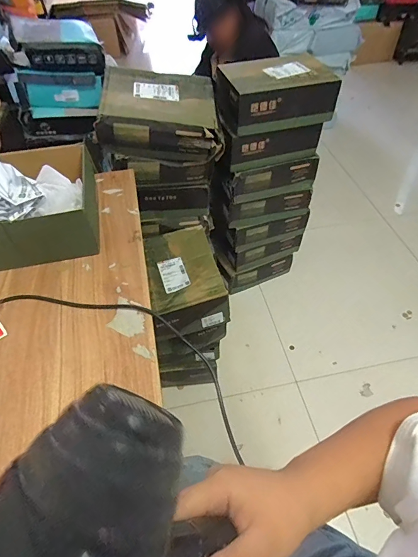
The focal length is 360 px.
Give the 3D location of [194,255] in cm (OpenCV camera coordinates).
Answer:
(-4.6, -7.1, 110.3)

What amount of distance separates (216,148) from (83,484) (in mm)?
999

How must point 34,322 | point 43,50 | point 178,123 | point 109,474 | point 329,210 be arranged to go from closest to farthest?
1. point 109,474
2. point 34,322
3. point 178,123
4. point 43,50
5. point 329,210

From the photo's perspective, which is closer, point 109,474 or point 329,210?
point 109,474

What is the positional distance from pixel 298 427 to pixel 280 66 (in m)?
1.187

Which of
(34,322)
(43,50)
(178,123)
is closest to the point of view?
(34,322)

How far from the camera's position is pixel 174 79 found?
3.537ft

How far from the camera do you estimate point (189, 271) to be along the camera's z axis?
3.521 feet

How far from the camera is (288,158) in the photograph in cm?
118.8

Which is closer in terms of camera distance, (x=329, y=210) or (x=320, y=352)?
(x=320, y=352)

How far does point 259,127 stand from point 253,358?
2.862ft

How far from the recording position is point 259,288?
164.4 cm

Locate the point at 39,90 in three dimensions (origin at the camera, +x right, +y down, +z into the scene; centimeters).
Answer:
(-72.8, -80.6, 153.6)

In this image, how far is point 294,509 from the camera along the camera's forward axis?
0.826ft

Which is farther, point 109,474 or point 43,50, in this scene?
point 43,50

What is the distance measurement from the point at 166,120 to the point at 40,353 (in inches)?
27.56

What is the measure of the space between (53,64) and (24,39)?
0.124 metres

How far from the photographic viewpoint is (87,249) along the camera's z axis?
2.511ft

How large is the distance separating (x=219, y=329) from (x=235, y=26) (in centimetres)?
146.9

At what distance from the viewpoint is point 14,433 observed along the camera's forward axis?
0.556m

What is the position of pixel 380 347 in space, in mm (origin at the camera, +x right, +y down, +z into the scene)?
(718, 288, 1498)

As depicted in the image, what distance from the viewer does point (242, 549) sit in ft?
0.731

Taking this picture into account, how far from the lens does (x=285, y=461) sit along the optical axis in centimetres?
121.8
